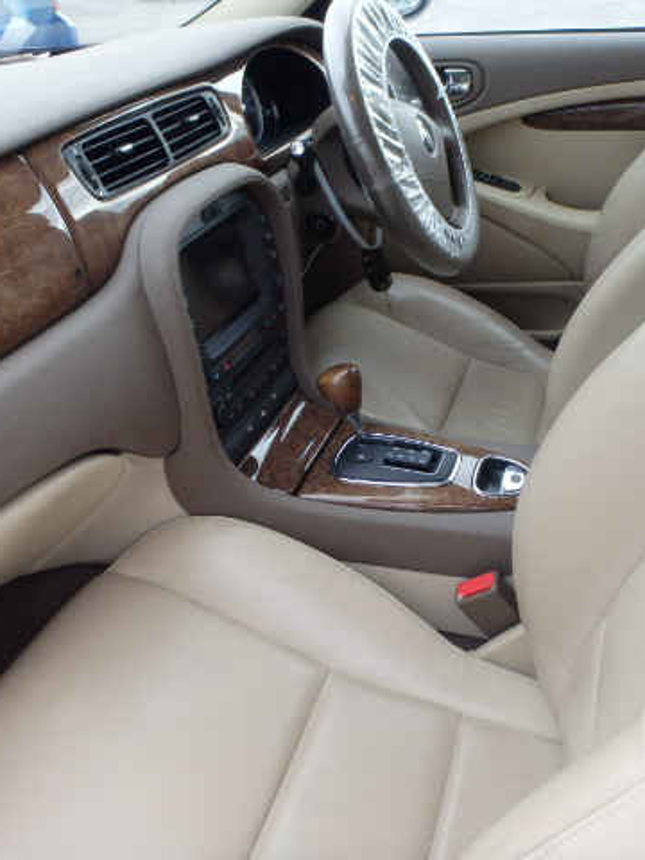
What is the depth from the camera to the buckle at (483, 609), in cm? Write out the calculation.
Edge pixels: (472, 576), (501, 634)
Real span across the line of sight ~ 6.3 cm
Span in the image = sqrt((501 - 472)**2 + (634 - 576)**2) = 65 px
Focal length ~ 930 px
Depth = focal length * real span / span in the image = 930 * 6.3 / 65 = 90.1 cm
